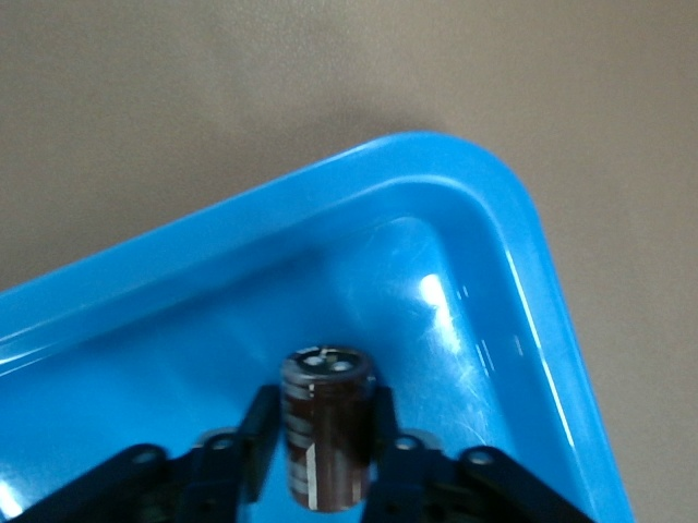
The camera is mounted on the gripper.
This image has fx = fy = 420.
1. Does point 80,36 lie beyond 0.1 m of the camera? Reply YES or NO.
YES.
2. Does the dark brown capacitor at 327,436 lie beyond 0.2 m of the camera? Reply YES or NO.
NO.
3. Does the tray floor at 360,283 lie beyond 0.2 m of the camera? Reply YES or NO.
NO.
